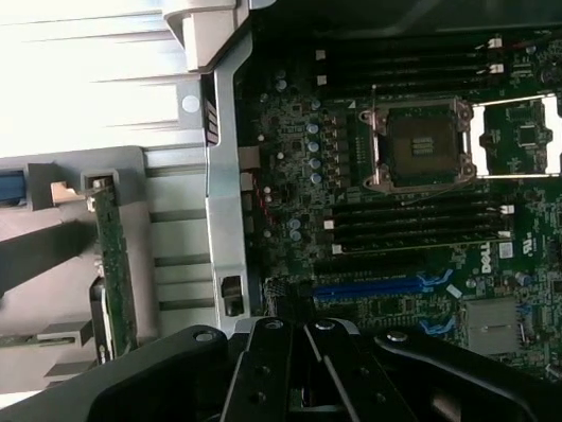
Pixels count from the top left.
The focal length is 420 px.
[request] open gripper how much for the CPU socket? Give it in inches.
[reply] 3.2 inches
